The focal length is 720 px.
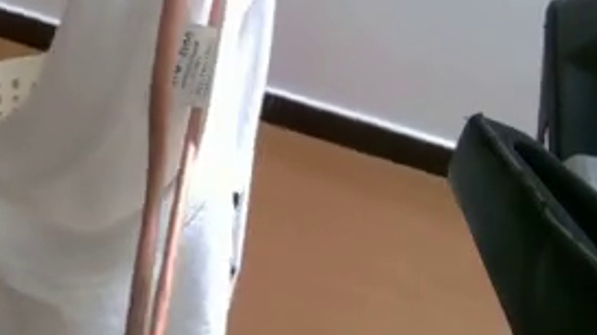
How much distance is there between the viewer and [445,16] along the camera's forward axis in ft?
4.48

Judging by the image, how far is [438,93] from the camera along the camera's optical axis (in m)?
1.49

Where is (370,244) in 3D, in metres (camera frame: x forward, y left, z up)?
(1.491, -0.135, -0.155)

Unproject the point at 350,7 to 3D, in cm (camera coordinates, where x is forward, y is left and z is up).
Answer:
(139.3, -9.0, 30.5)

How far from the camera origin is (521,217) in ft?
0.46

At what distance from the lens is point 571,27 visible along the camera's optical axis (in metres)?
0.59

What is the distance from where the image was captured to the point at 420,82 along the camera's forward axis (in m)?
1.48

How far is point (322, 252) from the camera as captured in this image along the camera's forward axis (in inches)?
57.08

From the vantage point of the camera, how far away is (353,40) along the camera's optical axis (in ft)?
4.73

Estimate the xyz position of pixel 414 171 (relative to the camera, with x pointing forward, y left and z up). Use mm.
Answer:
(1655, -243, -9)

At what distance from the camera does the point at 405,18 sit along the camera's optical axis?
1385mm

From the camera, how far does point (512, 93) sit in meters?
1.47
